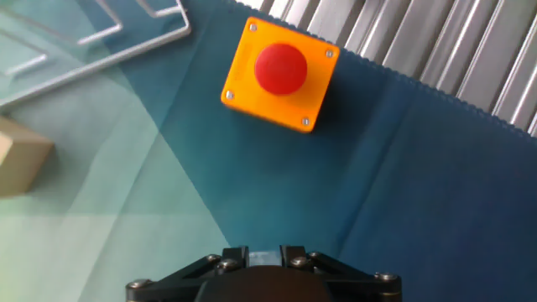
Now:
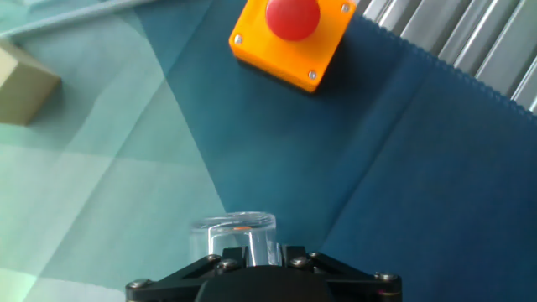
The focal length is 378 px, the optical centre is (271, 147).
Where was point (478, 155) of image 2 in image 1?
[468, 171]
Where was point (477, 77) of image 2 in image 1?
[459, 97]
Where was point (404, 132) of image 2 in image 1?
[396, 158]
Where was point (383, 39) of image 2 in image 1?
[367, 69]
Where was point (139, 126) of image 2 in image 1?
[139, 181]
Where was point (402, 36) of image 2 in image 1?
[384, 64]
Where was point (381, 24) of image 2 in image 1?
[362, 55]
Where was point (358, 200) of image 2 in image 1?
[360, 228]
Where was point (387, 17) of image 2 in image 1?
[367, 47]
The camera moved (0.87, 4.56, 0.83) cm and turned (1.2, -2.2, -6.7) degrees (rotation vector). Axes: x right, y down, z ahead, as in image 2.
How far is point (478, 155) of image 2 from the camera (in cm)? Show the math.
Match in image 1: (468, 171)
Lens distortion: small
With the camera's turn undone = (468, 171) rotated by (-1.2, 2.2, 6.7) degrees = (483, 204)
Shift in y = 204 - 155 = 49 px
Pixels from centre = 204 - 147 = 57 px
Depth = (focal length × move down - pixels from centre × move ahead) / shift = (378 × 4.56 - 57 × 0.83) / 49 = (1723.68 - 47.31) / 49 = 1676.37 / 49 = 34.2 cm
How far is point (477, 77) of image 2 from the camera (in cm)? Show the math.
Match in image 1: (459, 97)
Lens distortion: small
With the camera's turn undone = (459, 97) rotated by (-1.2, 2.2, 6.7) degrees = (481, 128)
Shift in y = 128 - 77 = 51 px
Pixels from centre = 128 - 147 = -19 px
Depth = (focal length × move down - pixels from centre × move ahead) / shift = (378 × 4.56 - (-19) × 0.83) / 51 = (1723.68 - (-15.77)) / 51 = 1739.45 / 51 = 34.1 cm
